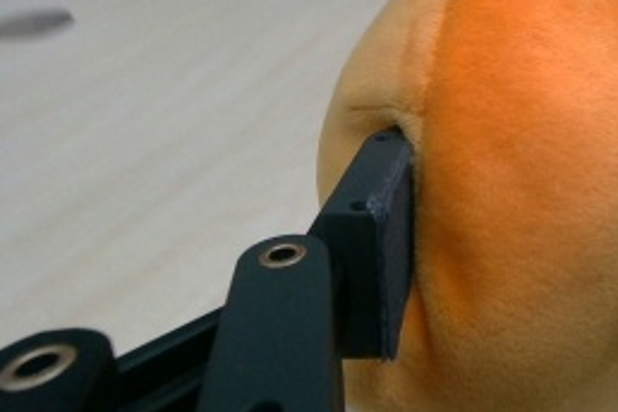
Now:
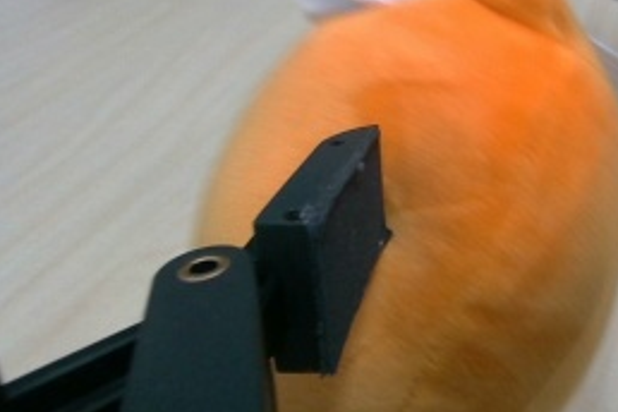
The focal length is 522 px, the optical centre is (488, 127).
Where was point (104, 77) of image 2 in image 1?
[183, 50]
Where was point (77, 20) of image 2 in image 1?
out of view
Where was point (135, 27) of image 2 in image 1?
[212, 7]
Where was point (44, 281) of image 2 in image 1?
[128, 229]
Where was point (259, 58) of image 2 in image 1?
[331, 49]
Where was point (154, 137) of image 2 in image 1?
[231, 110]
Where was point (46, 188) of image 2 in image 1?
[130, 144]
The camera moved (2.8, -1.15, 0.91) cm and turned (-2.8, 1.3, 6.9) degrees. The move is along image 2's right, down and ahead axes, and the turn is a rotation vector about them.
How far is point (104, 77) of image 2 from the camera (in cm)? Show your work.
In image 1: (183, 50)
Lens distortion: small
Without the rotation = (183, 50) rotated by (2.8, -1.3, -6.9) degrees = (156, 61)
Parallax in x = 156 - 104 = 52 px
Pixels from centre = 156 - 488 = -332 px
Depth = (focal length * move right - pixels from centre * move ahead) / parallax = (522 * 2.8 - (-332) * 0.91) / 52 = (1461.6 - (-302.12)) / 52 = 1763.72 / 52 = 33.9 cm
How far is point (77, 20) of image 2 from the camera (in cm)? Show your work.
In image 1: out of view, so can't triangulate
Estimated depth ≈ 39.5 cm
